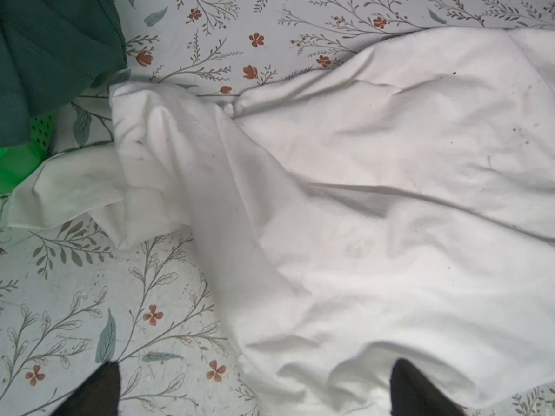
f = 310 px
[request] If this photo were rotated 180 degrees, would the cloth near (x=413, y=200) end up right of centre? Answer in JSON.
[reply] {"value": "no"}
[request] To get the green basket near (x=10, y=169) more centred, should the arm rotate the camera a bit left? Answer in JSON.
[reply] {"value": "yes"}
